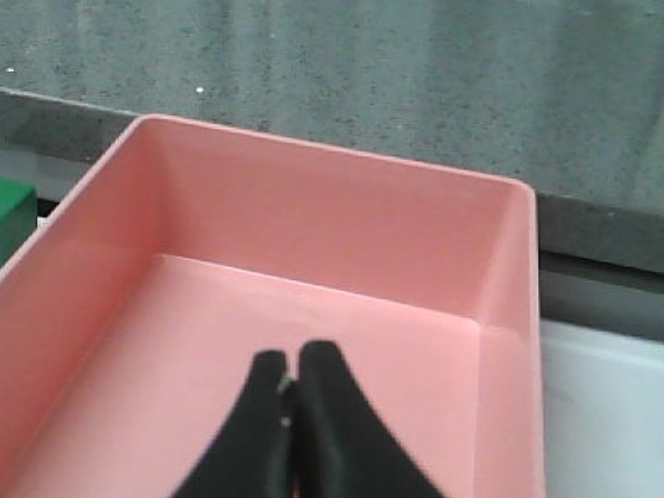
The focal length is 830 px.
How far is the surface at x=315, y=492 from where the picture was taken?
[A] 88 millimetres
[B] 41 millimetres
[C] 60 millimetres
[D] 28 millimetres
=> [A] 88 millimetres
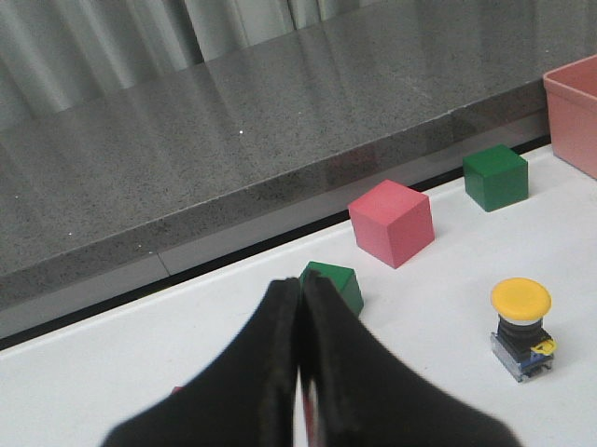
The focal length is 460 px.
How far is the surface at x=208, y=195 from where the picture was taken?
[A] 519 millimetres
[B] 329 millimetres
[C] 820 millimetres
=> [A] 519 millimetres
